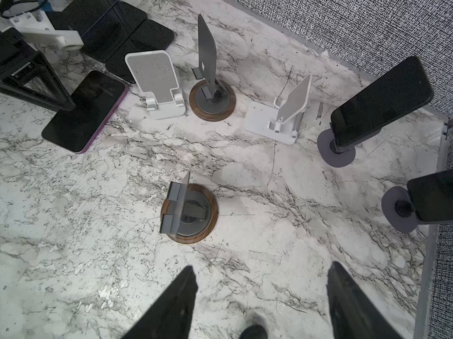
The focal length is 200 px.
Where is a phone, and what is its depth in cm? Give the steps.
Pixel: (73, 128)
Edges: (60, 145), (110, 77)
Size in pixels = sqrt((110 - 60)^2 + (145 - 77)^2) = 84 px
Actual size ≈ 14.4 cm
Distance from the camera = focal length * actual size / size in pixels = 200 * 14.4 / 84 = 34.3 cm
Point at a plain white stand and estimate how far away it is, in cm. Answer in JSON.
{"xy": [173, 109], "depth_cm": 37.8}
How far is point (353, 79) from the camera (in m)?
0.479
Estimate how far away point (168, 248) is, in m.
0.316
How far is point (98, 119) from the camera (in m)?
0.351
